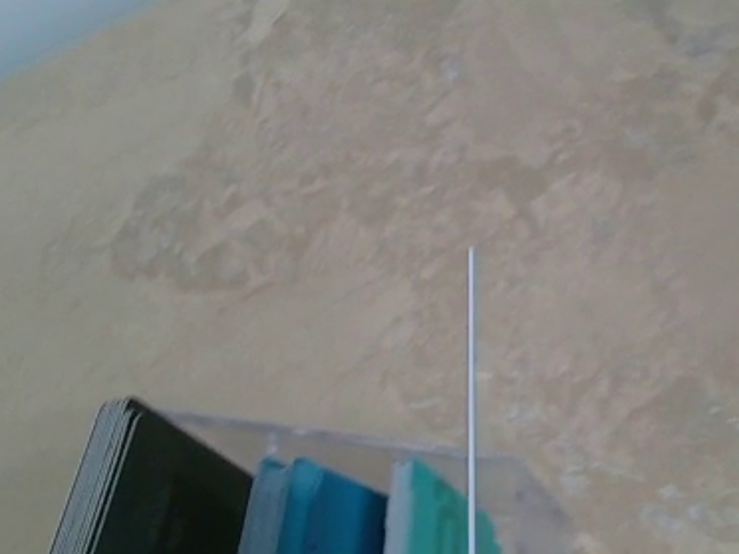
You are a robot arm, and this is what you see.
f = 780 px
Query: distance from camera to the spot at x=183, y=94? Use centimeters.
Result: 38.7 cm.
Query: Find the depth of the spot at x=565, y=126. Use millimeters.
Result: 347 mm.
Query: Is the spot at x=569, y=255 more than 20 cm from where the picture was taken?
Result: Yes.
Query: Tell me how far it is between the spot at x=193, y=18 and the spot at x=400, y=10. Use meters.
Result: 0.108 m.
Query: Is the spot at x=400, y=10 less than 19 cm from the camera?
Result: No.
